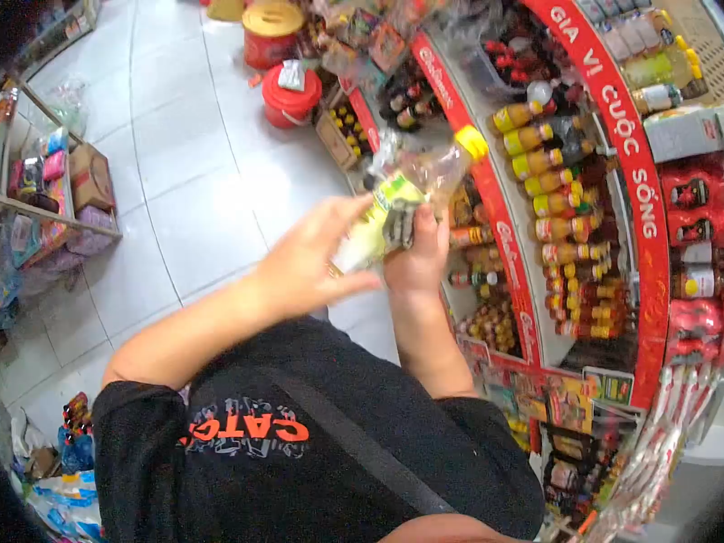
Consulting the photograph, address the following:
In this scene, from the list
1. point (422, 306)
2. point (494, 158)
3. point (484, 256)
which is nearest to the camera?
point (422, 306)

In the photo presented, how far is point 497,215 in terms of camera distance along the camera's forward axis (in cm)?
63.3

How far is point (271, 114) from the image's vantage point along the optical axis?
113.0 centimetres

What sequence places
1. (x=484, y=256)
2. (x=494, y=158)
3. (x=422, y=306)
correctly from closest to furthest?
(x=422, y=306), (x=494, y=158), (x=484, y=256)

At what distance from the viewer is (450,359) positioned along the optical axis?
0.327m

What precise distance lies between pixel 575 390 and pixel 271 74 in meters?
1.704

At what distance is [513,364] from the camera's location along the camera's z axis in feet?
2.493

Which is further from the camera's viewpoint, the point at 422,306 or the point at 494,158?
the point at 494,158

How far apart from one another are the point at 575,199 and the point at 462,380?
514 millimetres

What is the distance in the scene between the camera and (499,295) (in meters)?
1.025

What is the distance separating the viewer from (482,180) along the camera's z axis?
0.622 m

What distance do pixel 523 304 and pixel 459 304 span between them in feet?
1.139

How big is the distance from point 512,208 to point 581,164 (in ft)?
0.771

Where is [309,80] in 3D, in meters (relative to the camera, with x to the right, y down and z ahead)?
(-0.260, -0.899, 1.072)

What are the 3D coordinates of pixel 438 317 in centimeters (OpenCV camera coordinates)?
(8.5, 5.3, 30.1)

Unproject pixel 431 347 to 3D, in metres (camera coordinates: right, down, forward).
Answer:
(0.081, 0.090, 0.313)

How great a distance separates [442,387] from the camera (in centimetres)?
33.7

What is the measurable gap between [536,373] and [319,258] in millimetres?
776

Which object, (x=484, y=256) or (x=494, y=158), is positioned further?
(x=484, y=256)

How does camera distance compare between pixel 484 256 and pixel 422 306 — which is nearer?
pixel 422 306

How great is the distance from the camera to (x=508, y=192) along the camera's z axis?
1.936ft

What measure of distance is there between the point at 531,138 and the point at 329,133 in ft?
3.012

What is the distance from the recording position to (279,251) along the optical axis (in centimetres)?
24.5
